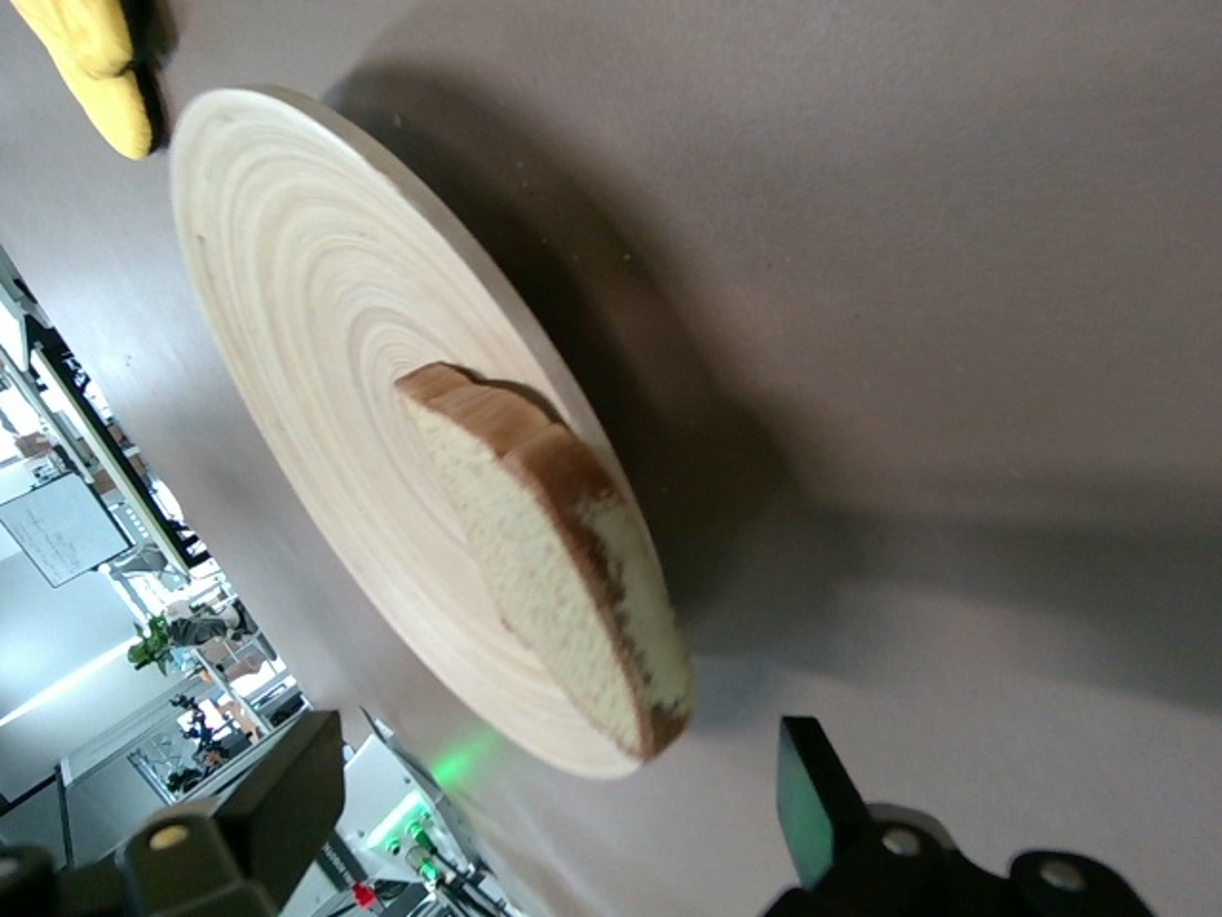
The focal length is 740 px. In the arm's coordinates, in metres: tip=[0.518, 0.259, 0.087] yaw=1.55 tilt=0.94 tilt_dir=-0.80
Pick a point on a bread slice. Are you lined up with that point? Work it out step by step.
Bread slice: at (558, 539)
Going straight down, the gripper lands at: (644, 656)
Gap right in the image ≈ -0.025 m
Gap up in the image ≈ 0.023 m
Image right, in the arm's axes = (cos(yaw), sin(yaw)) = (cos(1.55), sin(1.55)) = (0.021, 1.000)
Image up, in the arm's axes = (-sin(yaw), cos(yaw)) = (-1.000, 0.021)
Move = gap right * image right + gap up * image up = -0.025 * (0.021, 1.000) + 0.023 * (-1.000, 0.021) = (-0.024, -0.025) m
Target = tip + move = (0.518, 0.259) + (-0.024, -0.025) = (0.494, 0.234) m
Distance to move = sqrt((-0.024)^2 + (-0.025)^2) = 0.035 m
Lined up (within 0.02 m)? 0.035 >= 0.02, so no
